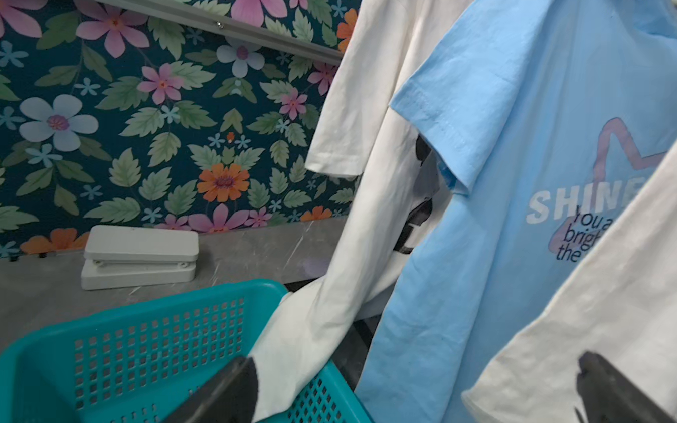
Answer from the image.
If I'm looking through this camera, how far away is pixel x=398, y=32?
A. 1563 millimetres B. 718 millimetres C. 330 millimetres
C
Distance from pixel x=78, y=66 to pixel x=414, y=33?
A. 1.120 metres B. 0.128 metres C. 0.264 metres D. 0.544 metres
D
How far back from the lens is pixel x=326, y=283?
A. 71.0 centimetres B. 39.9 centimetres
B
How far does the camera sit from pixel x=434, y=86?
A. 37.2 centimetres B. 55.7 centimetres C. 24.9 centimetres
C
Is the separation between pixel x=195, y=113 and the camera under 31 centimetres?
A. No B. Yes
A
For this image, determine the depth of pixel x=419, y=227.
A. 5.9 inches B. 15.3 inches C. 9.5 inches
B
